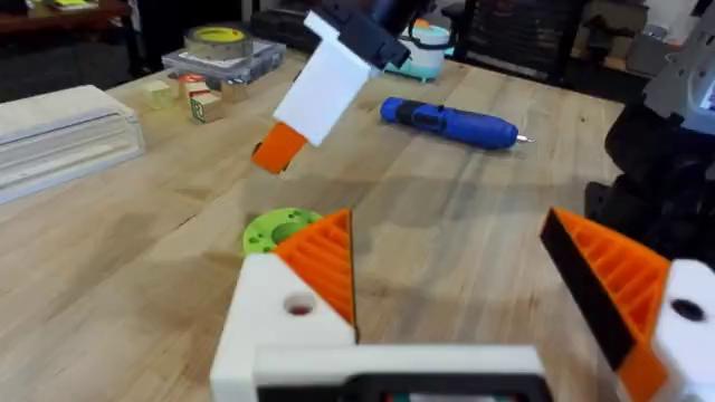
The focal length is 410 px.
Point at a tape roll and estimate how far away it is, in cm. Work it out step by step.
Position in the image: (217, 42)
Endpoints: (184, 42), (251, 42)
Apparent size = 251 − 184 = 67 px
True size ≈ 10.8 cm
Distance = focal length × true size / apparent size = 410 × 10.8 / 67 = 66.1 cm
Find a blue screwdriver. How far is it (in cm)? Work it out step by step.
Position in the image: (485, 132)
Endpoints: (381, 110), (532, 141)
Apparent size = √((532 − 381)² + (141 − 110)²) = 154 px
True size ≈ 23.9 cm
Distance = focal length × true size / apparent size = 410 × 23.9 / 154 = 63.6 cm
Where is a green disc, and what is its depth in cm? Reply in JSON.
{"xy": [272, 228], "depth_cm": 38.7}
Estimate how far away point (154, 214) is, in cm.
41.4
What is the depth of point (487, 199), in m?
0.501
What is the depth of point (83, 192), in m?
0.429
